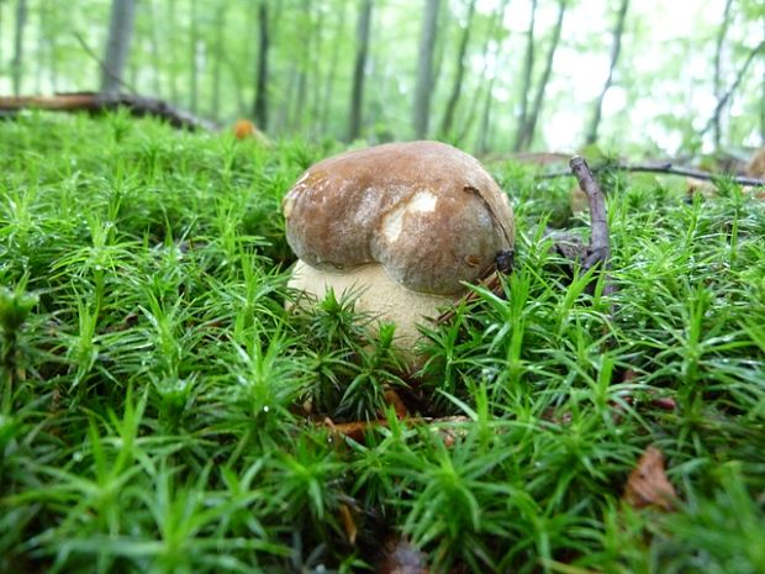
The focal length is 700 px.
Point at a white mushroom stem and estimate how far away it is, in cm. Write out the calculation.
Location: (374, 298)
Endpoints: (294, 269), (436, 317)
Size in the image = √((436 - 294)² + (317 - 269)²) = 150 px
True size ≈ 4.8 cm
Distance from the camera = focal length · true size / size in the image = 700 · 4.8 / 150 = 22.4 cm
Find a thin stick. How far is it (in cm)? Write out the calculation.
Location: (595, 220)
Endpoints: (583, 158), (607, 294)
Size in the image = √((607 - 583)² + (294 - 158)²) = 138 px
True size ≈ 4.7 cm
Distance from the camera = focal length · true size / size in the image = 700 · 4.7 / 138 = 23.8 cm
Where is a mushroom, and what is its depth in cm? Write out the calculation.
Location: (396, 228)
Endpoints: (288, 238), (512, 219)
Size in the image = √((512 - 288)² + (238 - 219)²) = 225 px
True size ≈ 7.2 cm
Distance from the camera = focal length · true size / size in the image = 700 · 7.2 / 225 = 22.4 cm
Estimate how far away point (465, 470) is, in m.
0.160
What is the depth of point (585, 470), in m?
0.161
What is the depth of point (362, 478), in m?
0.168
